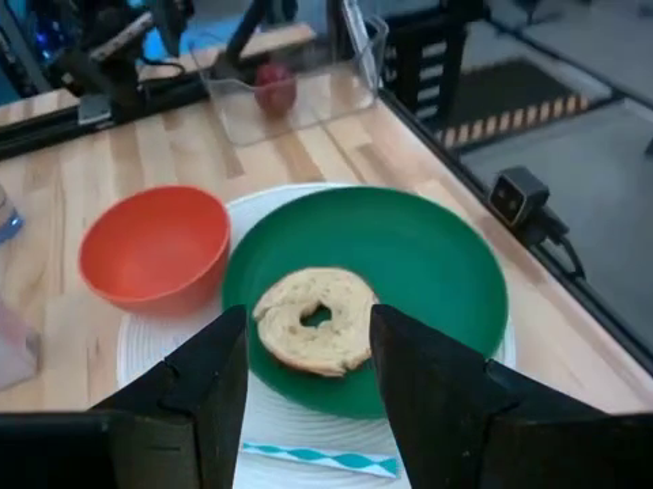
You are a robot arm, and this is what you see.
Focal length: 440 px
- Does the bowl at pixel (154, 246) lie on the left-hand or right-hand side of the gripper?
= left
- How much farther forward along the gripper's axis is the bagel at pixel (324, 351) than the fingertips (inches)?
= 8.9
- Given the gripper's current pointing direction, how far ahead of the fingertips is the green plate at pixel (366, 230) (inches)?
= 14.1
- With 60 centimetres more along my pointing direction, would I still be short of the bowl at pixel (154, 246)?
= No.
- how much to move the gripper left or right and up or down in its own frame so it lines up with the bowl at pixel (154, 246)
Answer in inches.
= 5.4 left and 4.2 down
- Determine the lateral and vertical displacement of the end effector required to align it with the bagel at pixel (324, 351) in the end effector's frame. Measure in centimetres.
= 3.6 right and 15.3 down
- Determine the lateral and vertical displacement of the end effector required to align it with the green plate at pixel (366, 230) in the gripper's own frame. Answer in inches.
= 3.7 right and 3.5 down
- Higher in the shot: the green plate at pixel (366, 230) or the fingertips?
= The green plate at pixel (366, 230).
